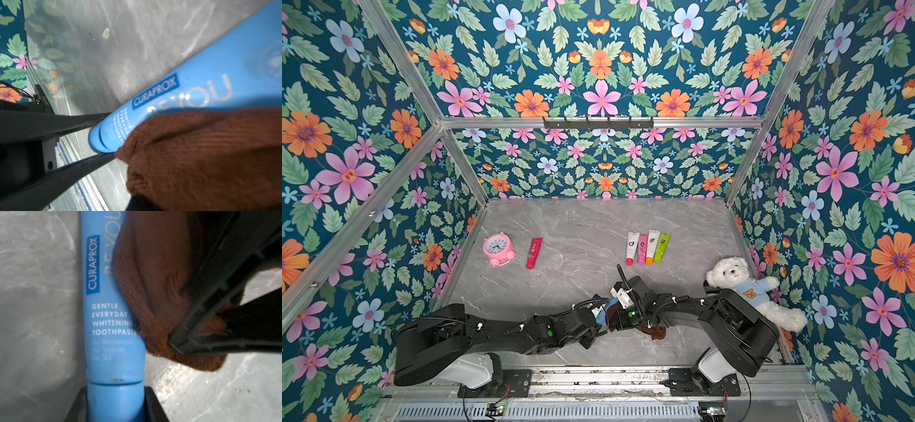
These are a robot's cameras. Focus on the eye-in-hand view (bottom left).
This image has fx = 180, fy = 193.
(1) Tell me whether the blue toothpaste tube near 110,301 is above or below the gripper axis in the wrist view, and how far. Give it in inches.
Solution: 2 up
(2) I want to point straight at the brown cloth near 159,259. In my camera view, up or down?
Solution: up
(3) The brown cloth near 159,259: still ahead of the fingertips after they advance 0.4 in in the direction they face?
Solution: Yes
